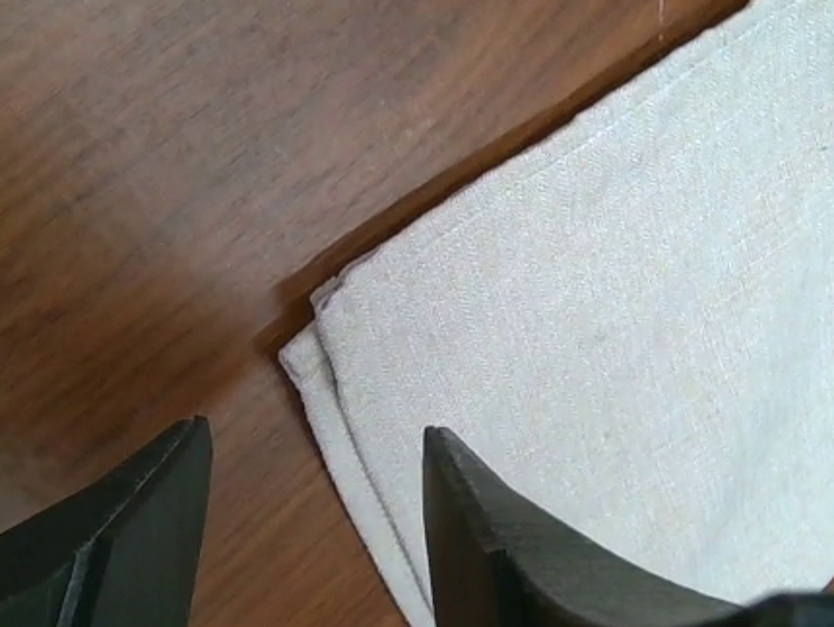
Lateral offset direction of the cloth at (677, 317) relative to the TCP: left or right?
right
Along the direction of approach, how far does the cloth at (677, 317) lie ahead of the tips?
~86 millimetres
